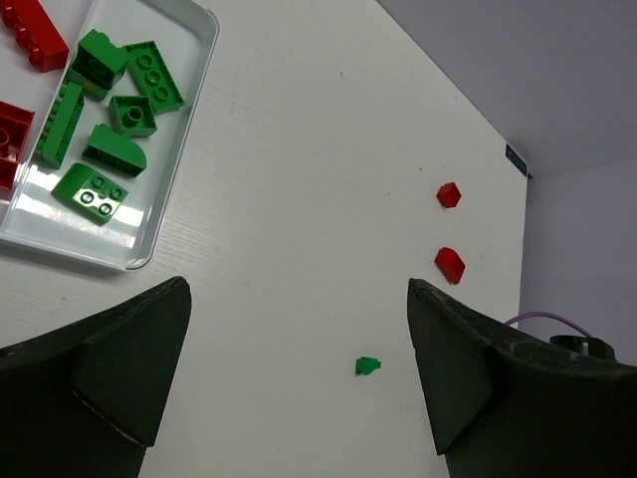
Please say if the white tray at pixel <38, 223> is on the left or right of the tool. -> left
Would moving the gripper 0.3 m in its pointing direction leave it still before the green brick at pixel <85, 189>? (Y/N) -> N.
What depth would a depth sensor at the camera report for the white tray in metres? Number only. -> 0.31
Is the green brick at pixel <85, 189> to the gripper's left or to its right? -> left
